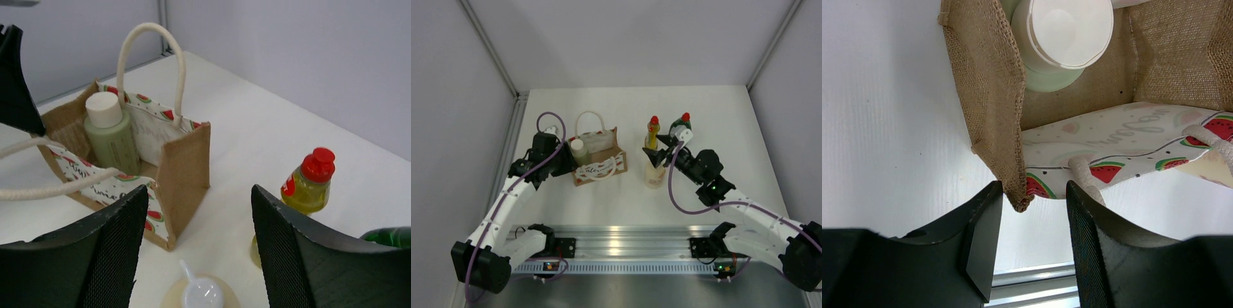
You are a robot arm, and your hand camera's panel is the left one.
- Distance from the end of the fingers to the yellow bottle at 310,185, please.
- about 14.4 cm
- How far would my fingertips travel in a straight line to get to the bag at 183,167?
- about 20.7 cm
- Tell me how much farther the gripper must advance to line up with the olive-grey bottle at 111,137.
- about 18.6 cm
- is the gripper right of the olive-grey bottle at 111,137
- yes
